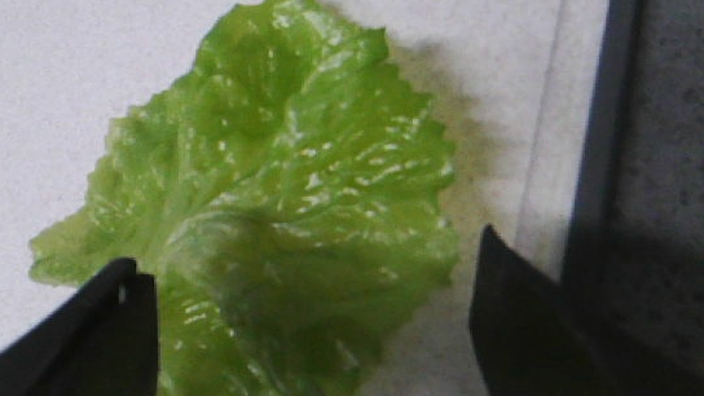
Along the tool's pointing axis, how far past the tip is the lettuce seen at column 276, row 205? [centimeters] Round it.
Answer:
~3 centimeters
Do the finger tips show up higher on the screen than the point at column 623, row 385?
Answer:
yes
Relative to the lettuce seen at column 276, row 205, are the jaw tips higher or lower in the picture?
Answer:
lower
